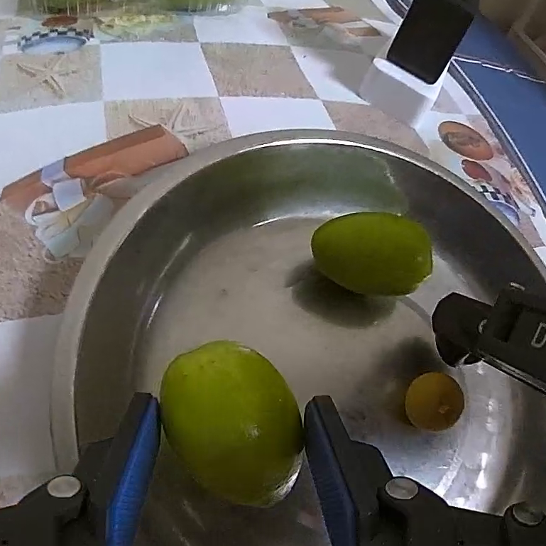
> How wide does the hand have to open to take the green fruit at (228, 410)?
3.5 centimetres
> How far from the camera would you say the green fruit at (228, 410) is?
10.8 centimetres
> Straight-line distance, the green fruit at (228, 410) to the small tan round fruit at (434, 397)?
9.4 centimetres
